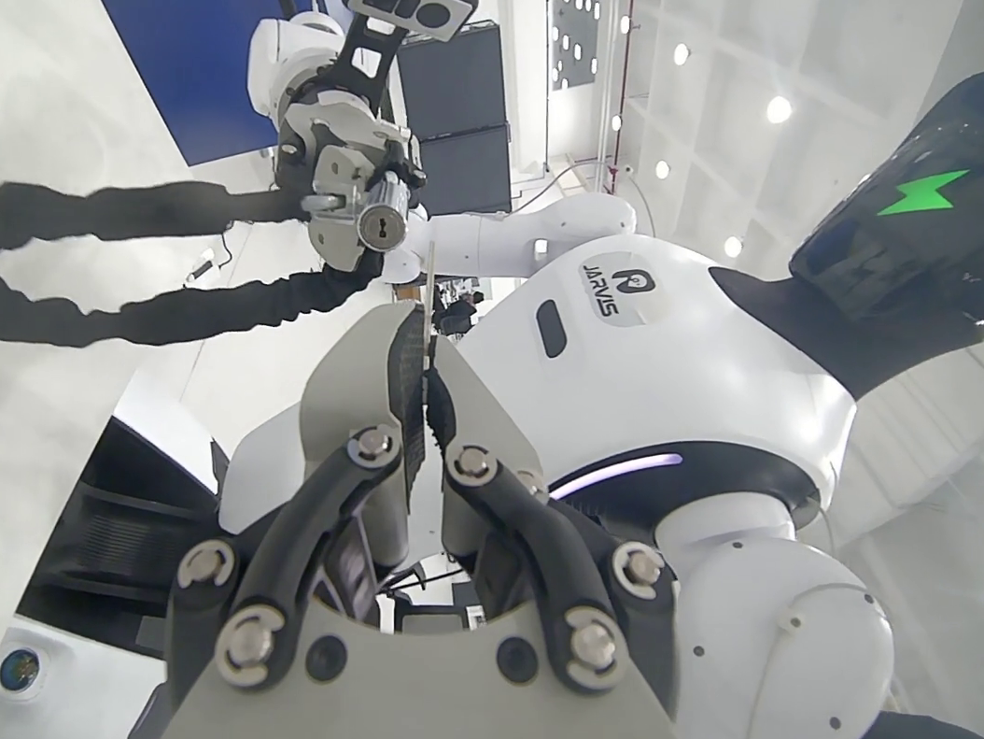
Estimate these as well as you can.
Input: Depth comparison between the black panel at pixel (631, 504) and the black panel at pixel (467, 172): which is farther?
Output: The black panel at pixel (467, 172)
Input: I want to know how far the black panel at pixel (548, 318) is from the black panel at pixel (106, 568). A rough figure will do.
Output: 80 cm
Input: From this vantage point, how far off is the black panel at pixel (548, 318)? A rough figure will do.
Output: 41 cm
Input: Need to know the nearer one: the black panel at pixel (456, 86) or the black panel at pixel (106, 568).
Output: The black panel at pixel (106, 568)
